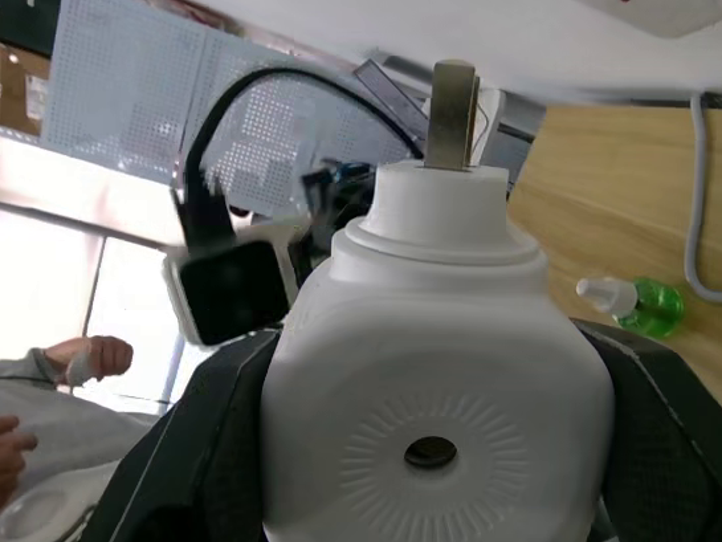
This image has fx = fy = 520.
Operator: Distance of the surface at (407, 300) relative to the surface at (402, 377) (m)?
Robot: 0.011 metres
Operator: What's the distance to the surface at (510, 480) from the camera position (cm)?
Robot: 8.0 centimetres
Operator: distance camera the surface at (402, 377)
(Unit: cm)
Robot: 7.4 centimetres
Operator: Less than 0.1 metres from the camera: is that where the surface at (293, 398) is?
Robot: yes
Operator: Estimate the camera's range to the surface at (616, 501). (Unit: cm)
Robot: 7.8 centimetres
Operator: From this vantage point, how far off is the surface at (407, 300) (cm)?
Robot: 7.6 centimetres
